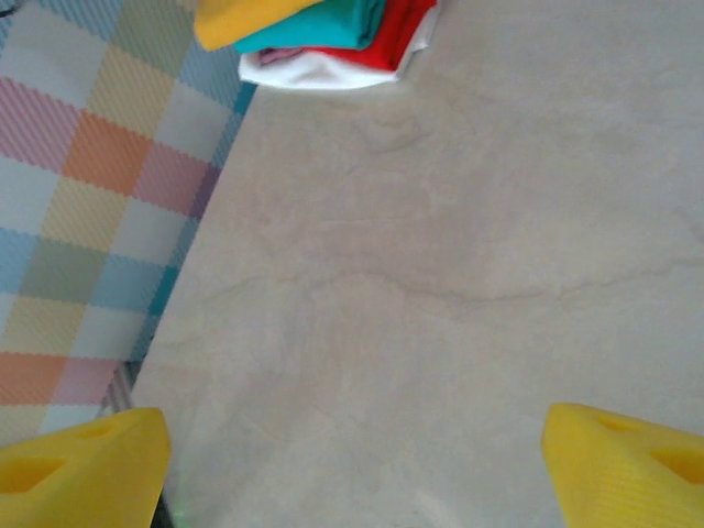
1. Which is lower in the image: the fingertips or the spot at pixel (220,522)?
the spot at pixel (220,522)
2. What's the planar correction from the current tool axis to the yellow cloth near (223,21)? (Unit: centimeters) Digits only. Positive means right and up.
[-12.5, 10.2]
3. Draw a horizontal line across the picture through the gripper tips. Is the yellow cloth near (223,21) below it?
no
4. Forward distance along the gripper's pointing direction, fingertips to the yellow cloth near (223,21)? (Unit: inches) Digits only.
16.4
